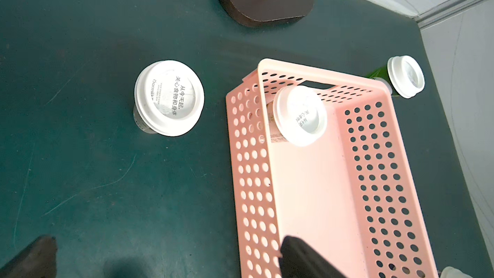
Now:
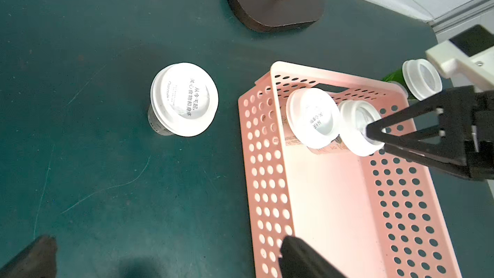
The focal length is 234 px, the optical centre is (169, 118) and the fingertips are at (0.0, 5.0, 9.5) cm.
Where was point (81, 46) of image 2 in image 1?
[62, 40]
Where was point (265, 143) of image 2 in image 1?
[251, 141]
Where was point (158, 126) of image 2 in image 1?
[143, 124]
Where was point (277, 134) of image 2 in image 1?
[263, 132]
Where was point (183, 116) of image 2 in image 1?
[168, 116]
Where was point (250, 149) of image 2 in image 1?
[237, 147]
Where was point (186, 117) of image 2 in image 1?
[171, 116]
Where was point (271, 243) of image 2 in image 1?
[255, 240]
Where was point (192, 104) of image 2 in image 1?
[178, 103]
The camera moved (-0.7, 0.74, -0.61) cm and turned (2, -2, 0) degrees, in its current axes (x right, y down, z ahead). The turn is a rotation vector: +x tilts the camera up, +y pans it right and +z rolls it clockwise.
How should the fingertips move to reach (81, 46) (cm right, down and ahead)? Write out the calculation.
In image 1: (62, 40)
Lens distortion: small
Without the rotation = (62, 40) rotated by (-2, 2, 0) degrees = (73, 50)
Parallax in x = 73 − 81 = -8 px, too small to triangulate
Estimated depth ≈ 29.3 cm
Right of the camera ≈ -11.0 cm
Down from the camera ≈ -8.4 cm
Offset = (right, down, depth) − fingertips = (-11.0, -8.4, 29.3) − (0.0, 5.0, 9.5) = (-11.0, -13.4, 19.8) cm
Between the fingers? no
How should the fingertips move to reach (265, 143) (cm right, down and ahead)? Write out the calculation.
In image 1: (251, 141)
Lens distortion: small
Without the rotation = (251, 141) rotated by (-2, 2, 0) degrees = (261, 150)
Parallax in y = 150 − 143 = 7 px, too small to triangulate
Estimated depth ≈ 28.2 cm
Right of the camera ≈ 11.5 cm
Down from the camera ≈ 2.8 cm
Offset = (right, down, depth) − fingertips = (11.5, 2.8, 28.2) − (0.0, 5.0, 9.5) = (11.5, -2.2, 18.7) cm
Between the fingers? no
